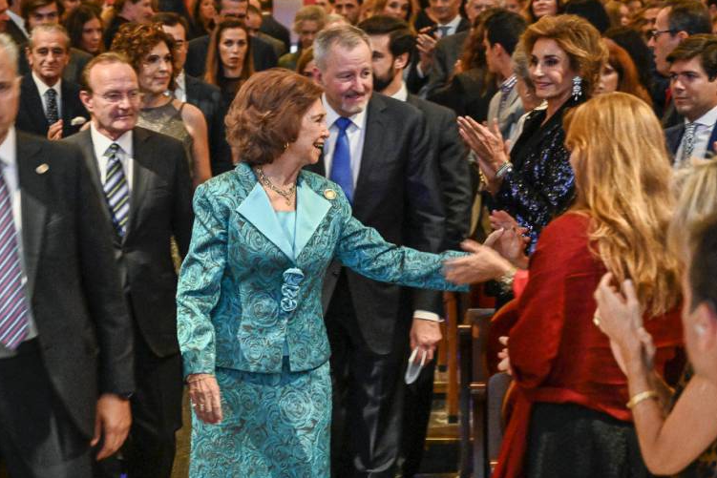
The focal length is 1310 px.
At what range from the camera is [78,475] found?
11.2ft

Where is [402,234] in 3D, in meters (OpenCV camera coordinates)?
(0.17, -0.02, 4.97)

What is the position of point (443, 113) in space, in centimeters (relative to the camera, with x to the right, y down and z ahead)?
(33, -49, 515)

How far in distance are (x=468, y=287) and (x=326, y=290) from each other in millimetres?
682

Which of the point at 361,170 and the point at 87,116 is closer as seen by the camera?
the point at 361,170

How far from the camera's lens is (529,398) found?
3.40 m

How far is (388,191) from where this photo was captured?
488 cm

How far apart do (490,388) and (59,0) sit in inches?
235

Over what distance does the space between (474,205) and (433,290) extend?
2247mm

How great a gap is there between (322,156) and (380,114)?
270 millimetres

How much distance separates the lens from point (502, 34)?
21.6 feet

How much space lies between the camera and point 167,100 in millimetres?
5785

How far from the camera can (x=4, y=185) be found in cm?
340

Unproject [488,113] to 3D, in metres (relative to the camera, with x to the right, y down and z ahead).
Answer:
(0.65, -0.63, 6.61)

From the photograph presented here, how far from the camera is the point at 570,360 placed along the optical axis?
3.30m

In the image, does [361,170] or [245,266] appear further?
[361,170]

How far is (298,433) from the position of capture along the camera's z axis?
3842 millimetres

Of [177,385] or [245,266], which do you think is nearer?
[245,266]

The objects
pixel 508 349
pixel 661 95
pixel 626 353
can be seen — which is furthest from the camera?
pixel 661 95

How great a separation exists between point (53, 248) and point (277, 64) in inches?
210

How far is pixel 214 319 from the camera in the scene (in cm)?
385

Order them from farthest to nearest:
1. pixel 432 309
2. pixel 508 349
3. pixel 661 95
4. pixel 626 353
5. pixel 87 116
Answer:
pixel 661 95, pixel 87 116, pixel 432 309, pixel 508 349, pixel 626 353

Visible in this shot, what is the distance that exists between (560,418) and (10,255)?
1473 millimetres
